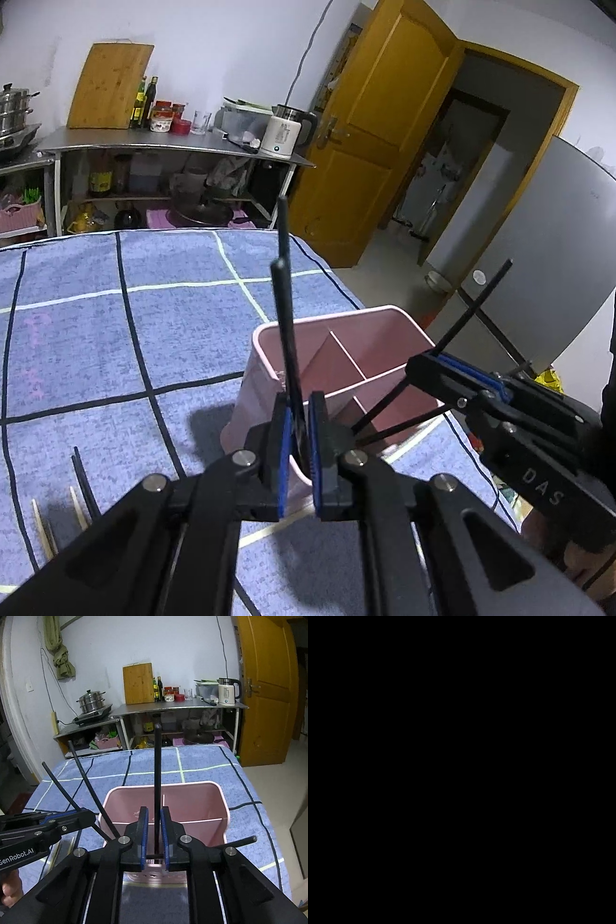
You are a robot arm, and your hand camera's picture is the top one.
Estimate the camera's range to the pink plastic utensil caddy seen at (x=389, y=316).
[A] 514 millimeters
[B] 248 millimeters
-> [B] 248 millimeters
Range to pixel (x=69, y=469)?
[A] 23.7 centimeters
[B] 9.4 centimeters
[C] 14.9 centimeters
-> [C] 14.9 centimeters
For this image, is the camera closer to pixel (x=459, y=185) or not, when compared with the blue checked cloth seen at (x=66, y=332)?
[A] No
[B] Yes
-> [A] No
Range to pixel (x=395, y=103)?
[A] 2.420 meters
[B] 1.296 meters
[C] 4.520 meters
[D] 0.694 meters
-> [B] 1.296 meters
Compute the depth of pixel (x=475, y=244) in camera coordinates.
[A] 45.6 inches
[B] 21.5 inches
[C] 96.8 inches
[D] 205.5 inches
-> [C] 96.8 inches
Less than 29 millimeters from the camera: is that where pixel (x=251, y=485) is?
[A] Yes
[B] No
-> [B] No
